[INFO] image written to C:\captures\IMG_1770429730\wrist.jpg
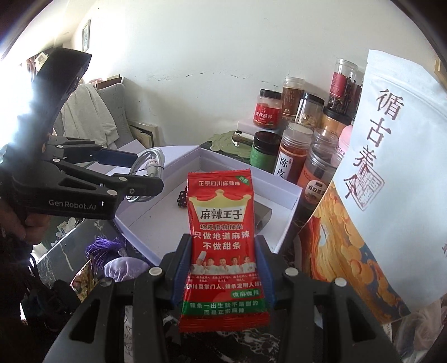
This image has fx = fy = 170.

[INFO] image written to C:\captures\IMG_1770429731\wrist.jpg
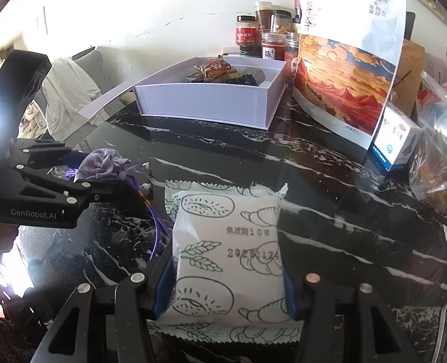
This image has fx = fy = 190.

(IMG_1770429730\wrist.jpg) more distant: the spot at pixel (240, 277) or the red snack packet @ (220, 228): The red snack packet @ (220, 228).
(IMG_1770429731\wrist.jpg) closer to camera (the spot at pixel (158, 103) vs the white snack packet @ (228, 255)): The white snack packet @ (228, 255).
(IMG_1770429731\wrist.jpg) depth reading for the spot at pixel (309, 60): 23.7 centimeters.
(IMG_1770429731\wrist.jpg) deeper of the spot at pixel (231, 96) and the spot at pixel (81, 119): The spot at pixel (81, 119).
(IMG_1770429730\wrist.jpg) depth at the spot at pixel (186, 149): 34.8 centimeters.
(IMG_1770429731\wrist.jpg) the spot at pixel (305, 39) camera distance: 22.8 centimeters.
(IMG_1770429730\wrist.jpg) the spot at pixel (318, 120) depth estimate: 34.1 centimeters.
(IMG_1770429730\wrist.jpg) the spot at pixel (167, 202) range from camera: 30.8 centimeters.
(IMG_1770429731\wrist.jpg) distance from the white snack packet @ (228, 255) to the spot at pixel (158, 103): 27.9 centimeters.
